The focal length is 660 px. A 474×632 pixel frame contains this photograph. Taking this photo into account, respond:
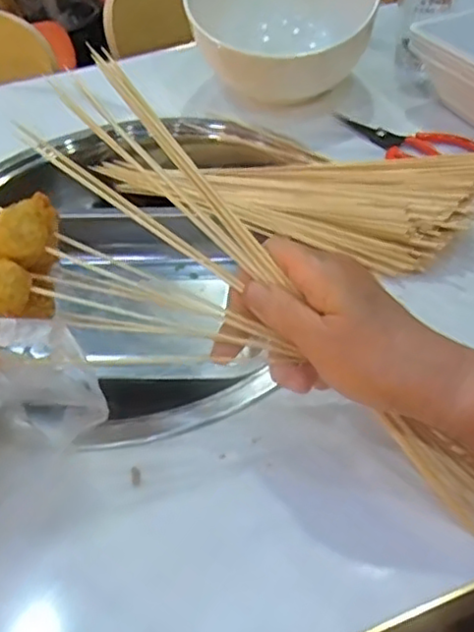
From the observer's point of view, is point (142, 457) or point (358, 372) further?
point (142, 457)

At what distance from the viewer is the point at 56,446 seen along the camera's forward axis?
0.433m

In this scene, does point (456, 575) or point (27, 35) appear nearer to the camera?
point (456, 575)

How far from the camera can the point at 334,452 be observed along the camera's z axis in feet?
1.357

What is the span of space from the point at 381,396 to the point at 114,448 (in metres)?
0.183

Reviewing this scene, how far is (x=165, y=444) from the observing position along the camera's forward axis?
434 millimetres

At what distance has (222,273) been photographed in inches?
15.12

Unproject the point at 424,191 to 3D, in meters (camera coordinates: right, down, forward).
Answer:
(0.148, -0.099, 0.510)

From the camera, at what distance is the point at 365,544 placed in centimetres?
37.3

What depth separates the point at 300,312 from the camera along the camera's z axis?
0.357 m

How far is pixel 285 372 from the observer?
385 mm

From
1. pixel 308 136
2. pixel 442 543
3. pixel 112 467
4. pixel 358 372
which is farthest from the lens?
pixel 308 136

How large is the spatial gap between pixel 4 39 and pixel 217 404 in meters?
0.576

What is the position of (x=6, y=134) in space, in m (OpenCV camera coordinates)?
(-0.270, -0.214, 0.783)

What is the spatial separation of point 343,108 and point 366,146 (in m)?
0.098

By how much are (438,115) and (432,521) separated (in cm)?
44.8

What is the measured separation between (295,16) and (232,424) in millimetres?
478

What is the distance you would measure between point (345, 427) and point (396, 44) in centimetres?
48.0

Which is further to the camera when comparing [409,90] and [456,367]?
[409,90]

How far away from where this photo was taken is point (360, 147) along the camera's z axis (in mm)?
642

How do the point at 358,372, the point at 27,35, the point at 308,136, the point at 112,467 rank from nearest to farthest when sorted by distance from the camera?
the point at 358,372
the point at 112,467
the point at 308,136
the point at 27,35

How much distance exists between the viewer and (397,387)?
32.8 cm

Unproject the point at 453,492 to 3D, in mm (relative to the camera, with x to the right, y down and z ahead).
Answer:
(122, 99, 376)
